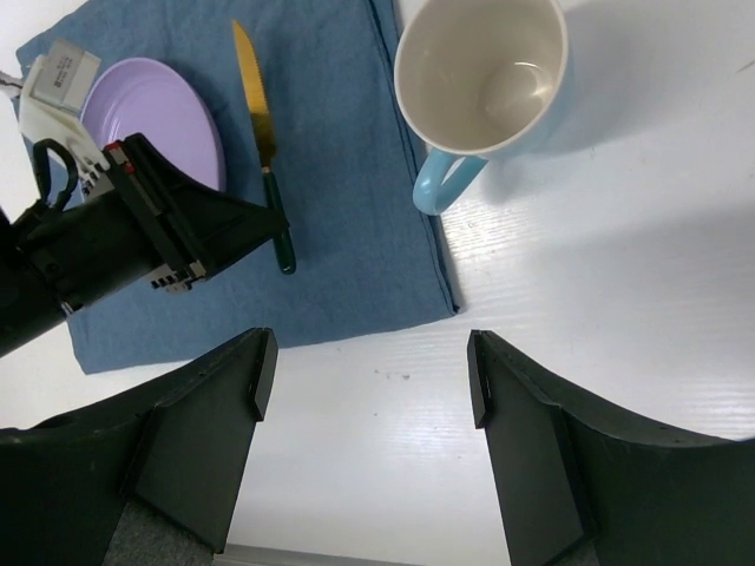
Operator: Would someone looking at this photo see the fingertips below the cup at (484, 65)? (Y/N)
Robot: Y
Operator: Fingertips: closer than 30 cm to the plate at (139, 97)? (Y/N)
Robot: N
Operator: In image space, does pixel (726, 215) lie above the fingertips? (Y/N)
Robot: Y
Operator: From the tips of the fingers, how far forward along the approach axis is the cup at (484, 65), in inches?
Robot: about 7.9 in
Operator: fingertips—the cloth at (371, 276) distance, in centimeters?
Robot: about 21.5 cm
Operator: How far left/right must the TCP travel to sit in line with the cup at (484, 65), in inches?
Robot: right 2.5 in
